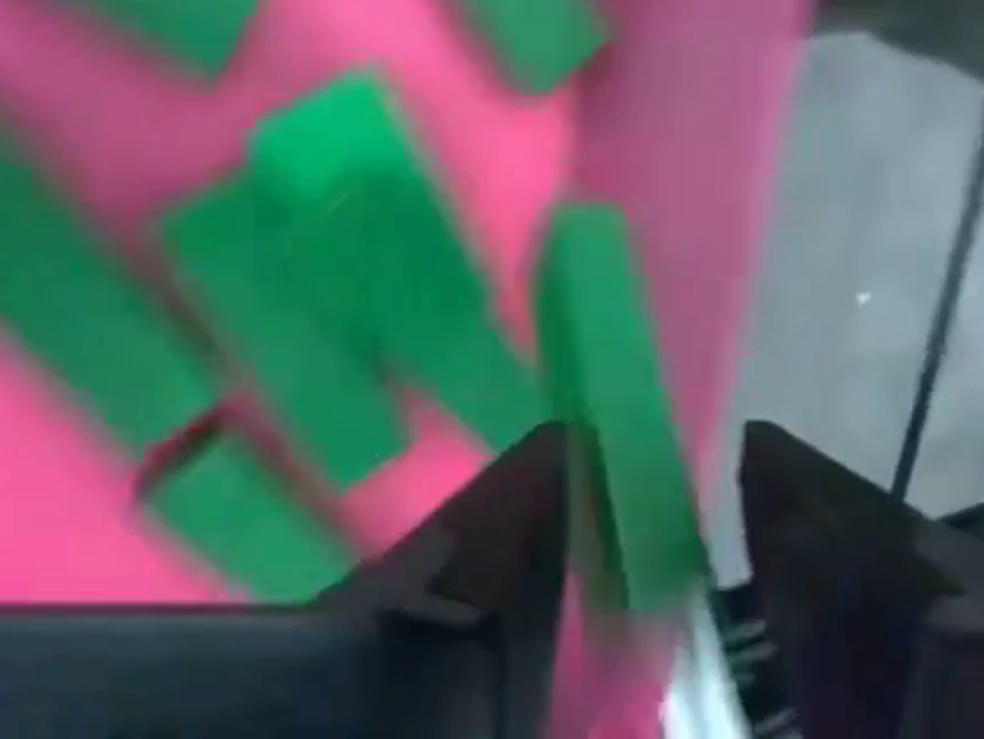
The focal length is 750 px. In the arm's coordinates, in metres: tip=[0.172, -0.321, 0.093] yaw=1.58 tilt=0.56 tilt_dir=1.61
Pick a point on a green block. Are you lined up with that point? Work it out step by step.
Green block: at (623, 450)
Going straight down, the gripper lands at: (662, 459)
Gap right in the picture ≈ -0.007 m
Gap up in the picture ≈ 0.004 m
Picture right, in the arm's axes = (cos(yaw), sin(yaw)) = (cos(1.58), sin(1.58)) = (-0.009, 1.000)
Picture up, in the arm's axes = (-sin(yaw), cos(yaw)) = (-1.000, -0.009)
Move = gap right × picture right + gap up × picture up = -0.007 × (-0.009, 1.000) + 0.004 × (-1.000, -0.009) = (-0.004, -0.007) m
Goal = tip + move = (0.172, -0.321) + (-0.004, -0.007) = (0.168, -0.328) m
Distance to move = √((-0.004)² + (-0.007)²) = 0.008 m
Lined up (within 0.02 m)? 0.008 < 0.02, so yes
